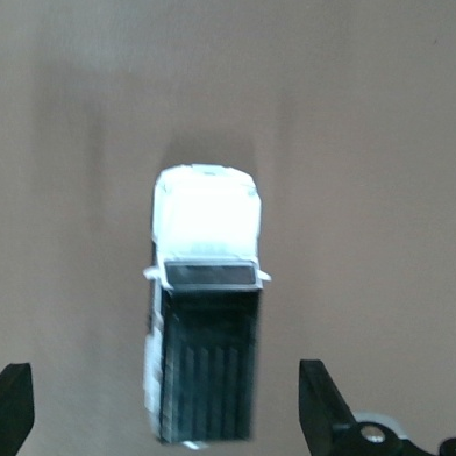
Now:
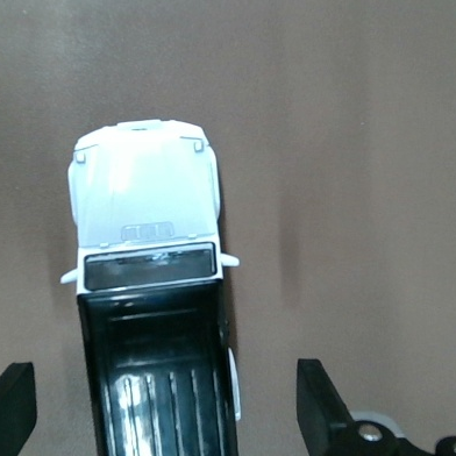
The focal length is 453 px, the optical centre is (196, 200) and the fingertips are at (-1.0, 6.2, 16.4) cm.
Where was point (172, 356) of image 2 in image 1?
[223, 339]
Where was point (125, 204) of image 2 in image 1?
[195, 227]
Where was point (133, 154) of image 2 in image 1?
[204, 191]
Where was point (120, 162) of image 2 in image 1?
[195, 196]
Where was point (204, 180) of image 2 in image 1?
[251, 217]
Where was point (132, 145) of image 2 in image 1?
[204, 185]
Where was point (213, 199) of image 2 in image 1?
[256, 230]
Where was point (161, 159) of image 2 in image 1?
[223, 198]
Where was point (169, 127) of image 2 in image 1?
[229, 174]
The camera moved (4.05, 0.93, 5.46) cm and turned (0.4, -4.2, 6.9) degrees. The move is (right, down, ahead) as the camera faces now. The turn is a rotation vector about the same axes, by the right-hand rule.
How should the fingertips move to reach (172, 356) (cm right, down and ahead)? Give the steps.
In image 1: (223, 339)
Lens distortion: small
Corrected for the turn = (223, 339) rotated by (-0.4, 4.2, -6.9) degrees = (273, 337)
Disparity in x = 273 − 172 = 101 px
Pixels from centre = 273 − 196 = 77 px
Depth = (focal length × move right − pixels from centre × move ahead) ÷ disparity = (453 × 4.05 − 77 × 5.46) ÷ 101 = (1834.65 − 420.42) ÷ 101 = 1414.23 ÷ 101 = 14.0 cm
Right of the camera = (x − centre x) × depth ÷ focal length = (172 − 196) × 14.0 ÷ 453 = -0.7 cm
Down from the camera = (y − centre y) × depth ÷ focal length = (356 − 200) × 14.0 ÷ 453 = 4.8 cm
From the fingertips = (right, down, depth) − fingertips = (-0.7, 4.8, 14.0) − (-1.0, 6.2, 16.4) = (0.3, -1.4, -2.4) cm
If I closed now, would that point be between the fingertips? maybe
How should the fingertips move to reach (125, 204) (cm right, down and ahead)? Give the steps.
In image 1: (195, 227)
Lens distortion: small
Corrected for the turn = (195, 227) rotated by (-0.4, 4.2, -6.9) degrees = (232, 228)
Disparity in x = 232 − 125 = 107 px
Pixels from centre = 232 − 196 = 36 px
Depth = (focal length × move right − pixels from centre × move ahead) ÷ disparity = (453 × 4.05 − 36 × 5.46) ÷ 107 = (1834.65 − 196.56) ÷ 107 = 1638.09 ÷ 107 = 15.3 cm
Right of the camera = (x − centre x) × depth ÷ focal length = (125 − 196) × 15.3 ÷ 453 = -2.4 cm
Down from the camera = (y − centre y) × depth ÷ focal length = (204 − 200) × 15.3 ÷ 453 = 0.1 cm
From the fingertips = (right, down, depth) − fingertips = (-2.4, 0.1, 15.3) − (-1.0, 6.2, 16.4) = (-1.4, -6.1, -1.1) cm
If I closed now, would that point be between the fingertips? no
